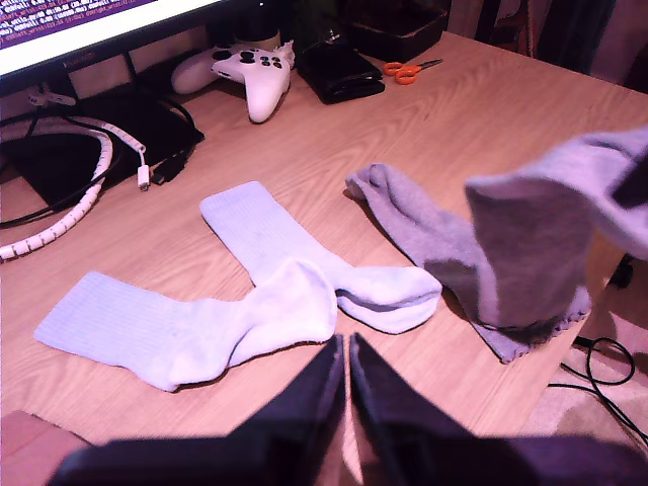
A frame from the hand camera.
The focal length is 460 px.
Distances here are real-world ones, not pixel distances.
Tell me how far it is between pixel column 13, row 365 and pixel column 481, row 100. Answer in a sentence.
It's about 57.5 centimetres.
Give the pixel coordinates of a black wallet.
column 339, row 71
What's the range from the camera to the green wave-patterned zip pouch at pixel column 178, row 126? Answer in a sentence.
This photo doesn't show any green wave-patterned zip pouch.
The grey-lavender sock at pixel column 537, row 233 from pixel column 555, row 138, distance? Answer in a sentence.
I get 32.7 centimetres.
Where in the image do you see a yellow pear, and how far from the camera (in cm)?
I can't find the yellow pear in this picture.
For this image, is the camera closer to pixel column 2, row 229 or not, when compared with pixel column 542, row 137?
yes
